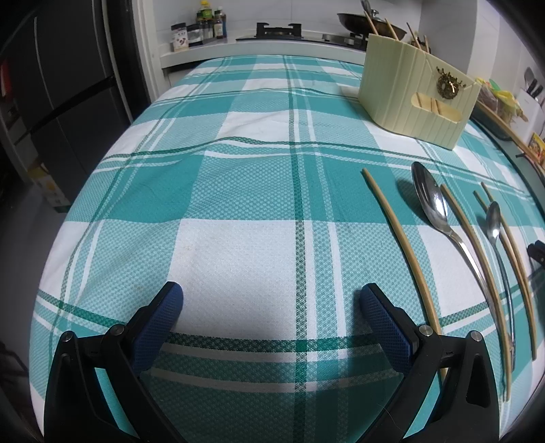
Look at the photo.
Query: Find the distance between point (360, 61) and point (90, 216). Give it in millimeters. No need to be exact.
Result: 773
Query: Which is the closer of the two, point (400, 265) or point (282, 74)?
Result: point (400, 265)
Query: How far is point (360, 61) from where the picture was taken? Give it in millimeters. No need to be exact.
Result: 480
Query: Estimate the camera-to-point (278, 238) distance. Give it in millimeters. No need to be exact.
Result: 131
